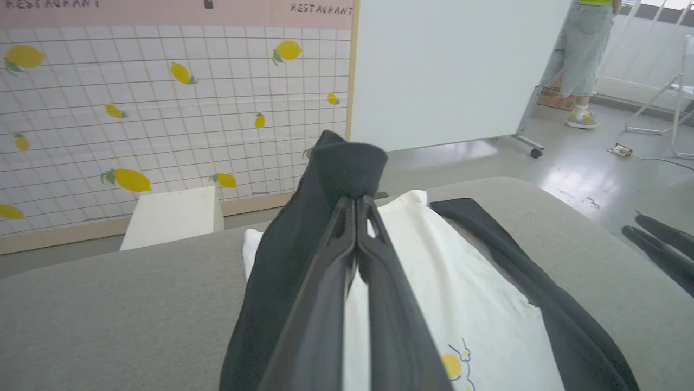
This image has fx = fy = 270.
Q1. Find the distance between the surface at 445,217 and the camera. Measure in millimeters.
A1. Around 506 mm.

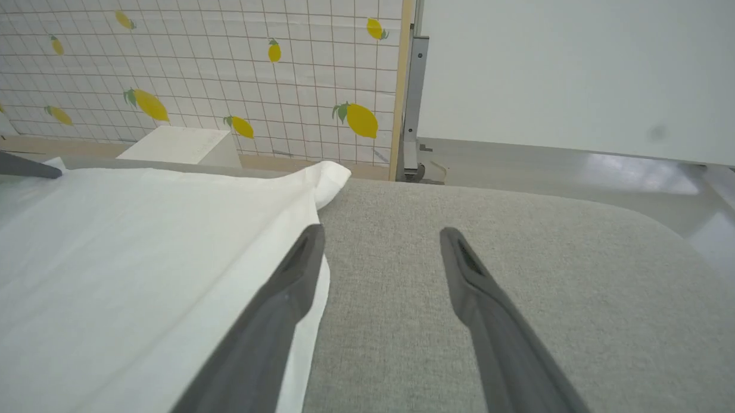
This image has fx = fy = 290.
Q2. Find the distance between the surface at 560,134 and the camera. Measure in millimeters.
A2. Around 869 mm.

